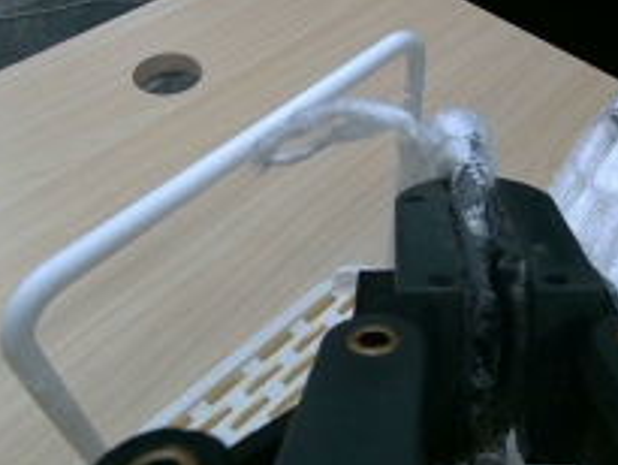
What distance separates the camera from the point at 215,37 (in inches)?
20.69

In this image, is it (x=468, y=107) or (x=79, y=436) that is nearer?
(x=79, y=436)

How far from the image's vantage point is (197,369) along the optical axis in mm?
353

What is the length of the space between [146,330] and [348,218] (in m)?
0.133

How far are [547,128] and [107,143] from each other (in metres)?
0.304

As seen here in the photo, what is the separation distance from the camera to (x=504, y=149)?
0.443 m

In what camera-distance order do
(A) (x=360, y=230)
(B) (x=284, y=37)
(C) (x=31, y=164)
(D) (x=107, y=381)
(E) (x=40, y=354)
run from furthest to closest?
(B) (x=284, y=37), (C) (x=31, y=164), (A) (x=360, y=230), (D) (x=107, y=381), (E) (x=40, y=354)

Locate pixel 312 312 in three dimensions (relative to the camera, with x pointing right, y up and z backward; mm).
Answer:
(3, -43, -361)

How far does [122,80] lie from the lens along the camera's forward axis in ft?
1.625

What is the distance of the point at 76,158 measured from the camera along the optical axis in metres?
0.446

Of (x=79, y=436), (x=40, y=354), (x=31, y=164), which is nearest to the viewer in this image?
(x=40, y=354)

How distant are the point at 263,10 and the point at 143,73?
0.115 meters

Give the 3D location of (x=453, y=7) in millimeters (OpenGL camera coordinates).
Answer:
(125, 195, -546)

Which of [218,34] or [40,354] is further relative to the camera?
[218,34]

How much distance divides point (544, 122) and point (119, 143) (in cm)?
29.6

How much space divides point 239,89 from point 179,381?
0.227 metres

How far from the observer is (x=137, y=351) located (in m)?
0.360

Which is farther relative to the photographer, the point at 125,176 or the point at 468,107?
the point at 468,107

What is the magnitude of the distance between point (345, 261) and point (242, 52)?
0.209 meters

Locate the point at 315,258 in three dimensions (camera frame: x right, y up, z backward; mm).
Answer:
(5, -15, -396)

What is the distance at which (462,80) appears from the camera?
48.8 cm

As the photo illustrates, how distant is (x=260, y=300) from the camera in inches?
14.87

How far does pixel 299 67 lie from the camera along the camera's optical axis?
50.3cm
